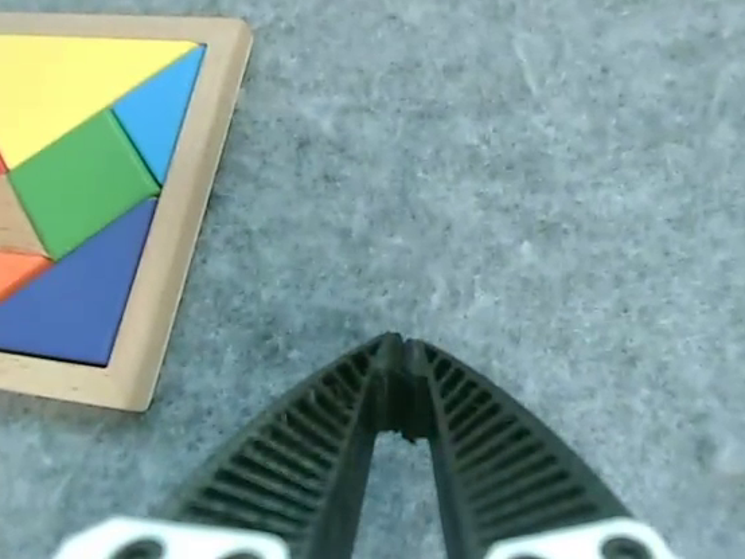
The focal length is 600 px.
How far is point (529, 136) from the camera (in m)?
0.17
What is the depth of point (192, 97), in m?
0.18
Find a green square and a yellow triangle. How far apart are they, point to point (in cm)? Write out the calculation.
Green square: at (88, 176), depth ~ 17.8 cm
Yellow triangle: at (55, 81), depth ~ 19.3 cm
Gap in the image plane ~ 3.7 cm
Depth gap = 19.3 - 17.8 = 1.5 cm
Distance = sqrt(gap in the image plane**2 + depth gap**2) = sqrt(3.7**2 + 1.5**2) = 4.0 cm
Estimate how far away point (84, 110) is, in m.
0.19
